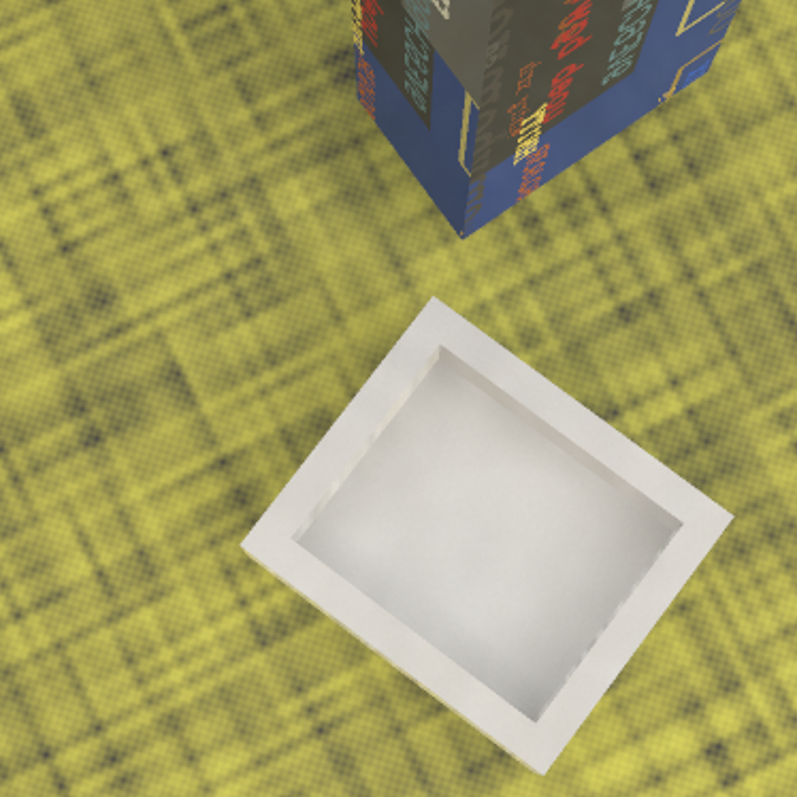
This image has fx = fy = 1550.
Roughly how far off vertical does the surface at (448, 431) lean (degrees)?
90°.
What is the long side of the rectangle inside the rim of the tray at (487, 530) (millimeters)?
69 millimeters.
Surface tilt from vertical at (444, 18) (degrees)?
0°.
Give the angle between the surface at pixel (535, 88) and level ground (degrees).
90°.
